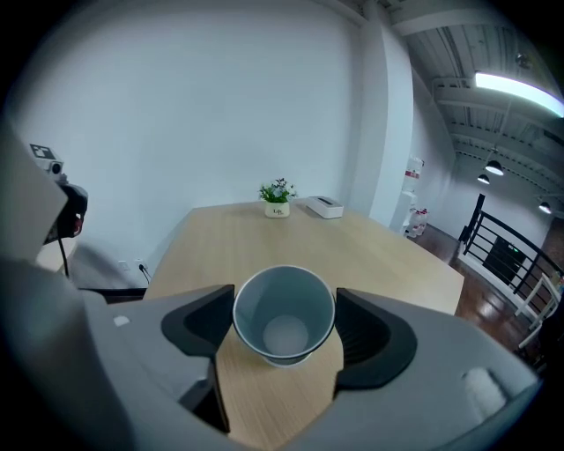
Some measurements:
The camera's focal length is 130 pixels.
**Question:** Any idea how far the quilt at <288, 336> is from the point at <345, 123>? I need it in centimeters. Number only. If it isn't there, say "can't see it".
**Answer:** can't see it

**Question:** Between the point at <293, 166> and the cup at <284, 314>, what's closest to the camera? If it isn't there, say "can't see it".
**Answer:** cup at <284, 314>

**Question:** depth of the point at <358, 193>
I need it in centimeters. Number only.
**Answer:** 108.0

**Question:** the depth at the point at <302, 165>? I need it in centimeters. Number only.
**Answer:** 88.7

